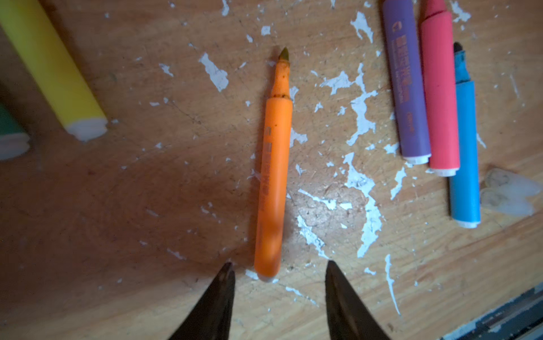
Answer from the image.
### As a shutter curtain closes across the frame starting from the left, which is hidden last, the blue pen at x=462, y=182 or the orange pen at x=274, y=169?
the blue pen

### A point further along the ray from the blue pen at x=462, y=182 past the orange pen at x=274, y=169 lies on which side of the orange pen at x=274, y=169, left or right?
left

